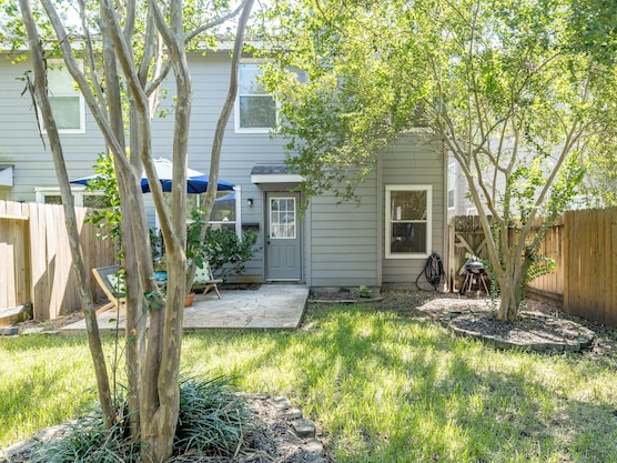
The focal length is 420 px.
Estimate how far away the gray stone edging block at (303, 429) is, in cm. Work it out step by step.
Edge pixels: (291, 426), (316, 426)
Actual size ≈ 14.0 cm
Apparent size = 316 - 291 = 25 px
Depth = focal length * actual size / apparent size = 420 * 14.0 / 25 = 235.2 cm
